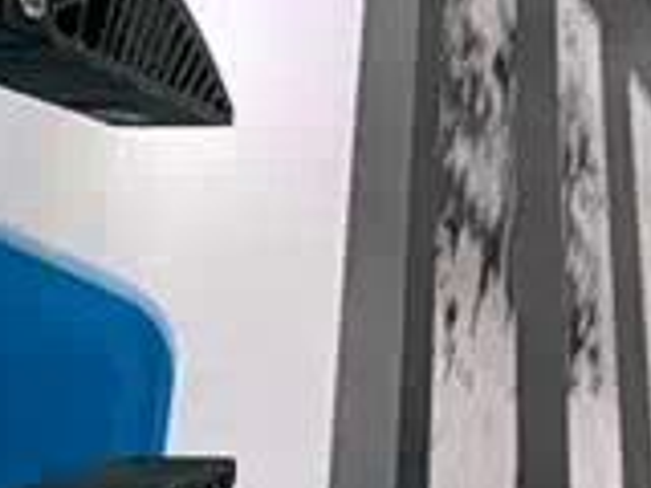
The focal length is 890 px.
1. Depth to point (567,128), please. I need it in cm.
Approx. 298.6 centimetres.
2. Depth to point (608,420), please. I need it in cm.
Approx. 272.2 centimetres.
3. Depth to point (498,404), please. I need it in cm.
Approx. 219.8 centimetres.
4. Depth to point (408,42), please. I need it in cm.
Approx. 225.4 centimetres.
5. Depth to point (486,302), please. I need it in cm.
Approx. 226.8 centimetres.
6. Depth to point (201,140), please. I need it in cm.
Approx. 47.1 centimetres.
